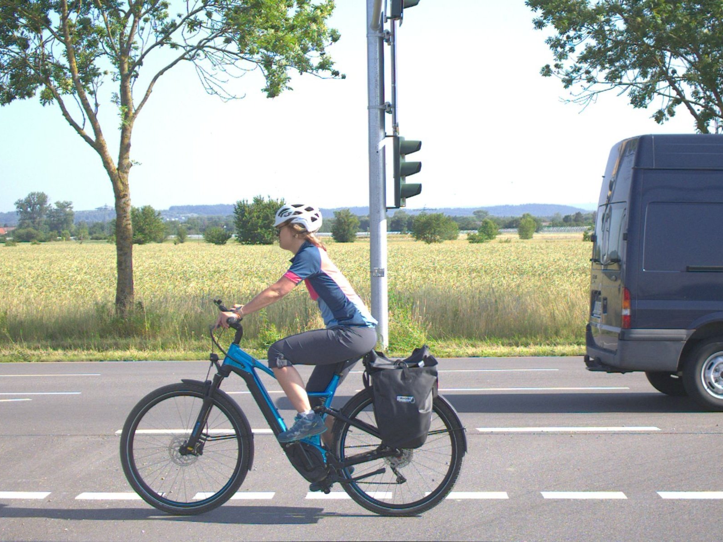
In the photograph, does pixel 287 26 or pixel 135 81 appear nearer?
pixel 287 26

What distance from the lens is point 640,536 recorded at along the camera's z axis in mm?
7978

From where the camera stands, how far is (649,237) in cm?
1419

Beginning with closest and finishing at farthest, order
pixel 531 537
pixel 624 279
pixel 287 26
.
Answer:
pixel 531 537
pixel 624 279
pixel 287 26

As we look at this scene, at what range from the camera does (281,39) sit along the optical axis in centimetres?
3163

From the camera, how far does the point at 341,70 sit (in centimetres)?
3504

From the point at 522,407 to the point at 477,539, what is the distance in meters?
7.03

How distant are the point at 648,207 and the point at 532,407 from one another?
2.24 meters

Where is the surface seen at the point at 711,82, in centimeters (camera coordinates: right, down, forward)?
(740, -396, 3273)

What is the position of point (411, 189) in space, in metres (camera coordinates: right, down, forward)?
(0.80, -1.30, 24.95)

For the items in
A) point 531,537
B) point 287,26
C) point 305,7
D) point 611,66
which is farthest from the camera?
point 611,66

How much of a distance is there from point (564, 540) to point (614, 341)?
21.0 feet

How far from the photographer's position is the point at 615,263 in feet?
46.4

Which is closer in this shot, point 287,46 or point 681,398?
point 681,398

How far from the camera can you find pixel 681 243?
46.5 feet

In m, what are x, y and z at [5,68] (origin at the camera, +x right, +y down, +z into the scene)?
(-8.29, -4.69, 36.07)

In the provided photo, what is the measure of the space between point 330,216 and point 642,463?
143 inches

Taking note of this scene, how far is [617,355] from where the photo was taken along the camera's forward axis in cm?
1417

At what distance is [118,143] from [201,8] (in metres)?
3.52

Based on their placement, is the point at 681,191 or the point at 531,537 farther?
the point at 681,191

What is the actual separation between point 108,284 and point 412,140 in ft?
62.7

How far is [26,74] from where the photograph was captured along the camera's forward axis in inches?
1415

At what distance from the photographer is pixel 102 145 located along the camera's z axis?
33.4m
